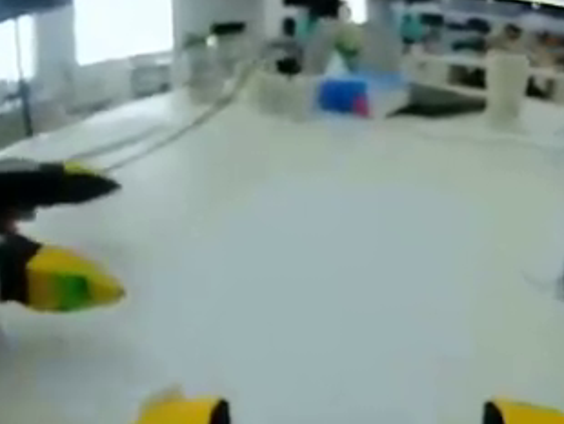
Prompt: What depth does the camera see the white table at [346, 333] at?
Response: The white table at [346, 333] sits about 0.182 metres away.

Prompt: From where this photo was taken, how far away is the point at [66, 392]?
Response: Close to 0.153 metres.

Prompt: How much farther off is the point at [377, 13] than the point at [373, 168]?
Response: My estimate is 4.495 metres.

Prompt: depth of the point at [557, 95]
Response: It's 2.196 metres away.

